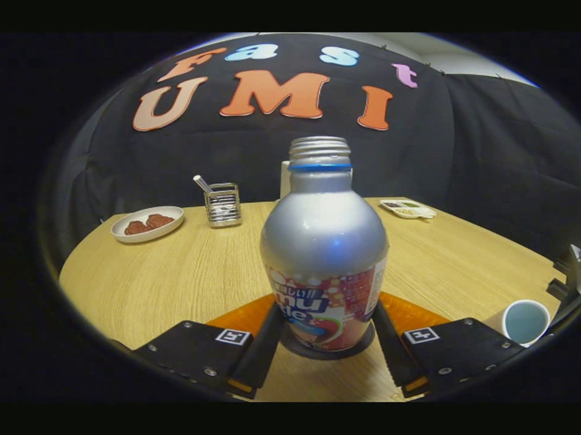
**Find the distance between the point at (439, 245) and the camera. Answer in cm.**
31.8 cm.

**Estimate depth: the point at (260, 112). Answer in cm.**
53.9 cm.

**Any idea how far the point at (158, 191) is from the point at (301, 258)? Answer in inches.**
26.9 in.

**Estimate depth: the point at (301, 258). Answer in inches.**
3.2 in.

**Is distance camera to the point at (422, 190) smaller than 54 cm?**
Nope.

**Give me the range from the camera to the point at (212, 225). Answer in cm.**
39.0 cm.

